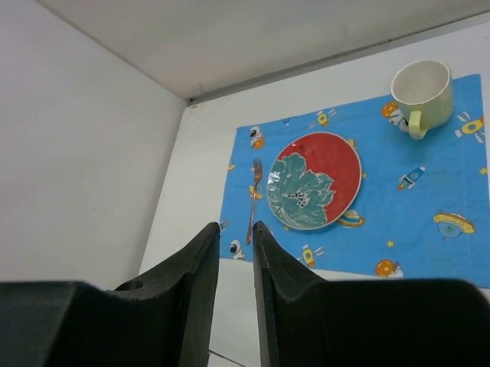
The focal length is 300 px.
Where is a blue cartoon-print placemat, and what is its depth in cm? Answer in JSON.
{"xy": [416, 222], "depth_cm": 50.1}
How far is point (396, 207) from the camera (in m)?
0.528
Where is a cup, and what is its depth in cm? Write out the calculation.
Position in the image: (423, 84)
Endpoints: (412, 62), (440, 124)
Span in the image = √((440 − 412)² + (124 − 62)²) = 68 px
Real span ≈ 11.5 cm
Distance from the camera = focal length × real span / span in the image = 300 × 11.5 / 68 = 50.7 cm
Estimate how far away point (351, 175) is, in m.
0.586
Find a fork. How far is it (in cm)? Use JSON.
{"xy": [257, 164], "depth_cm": 76.8}
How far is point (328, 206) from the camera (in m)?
0.599
